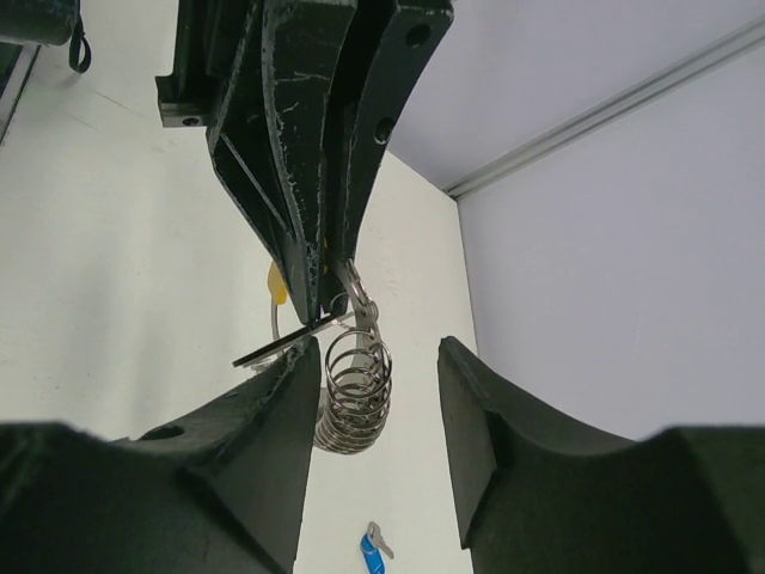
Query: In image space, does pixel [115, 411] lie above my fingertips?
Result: no
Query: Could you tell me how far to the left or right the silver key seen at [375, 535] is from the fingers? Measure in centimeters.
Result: left 0.8
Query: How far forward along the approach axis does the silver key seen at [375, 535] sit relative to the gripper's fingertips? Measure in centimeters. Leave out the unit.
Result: 3.6
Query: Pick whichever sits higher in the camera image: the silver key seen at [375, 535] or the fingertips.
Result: the fingertips
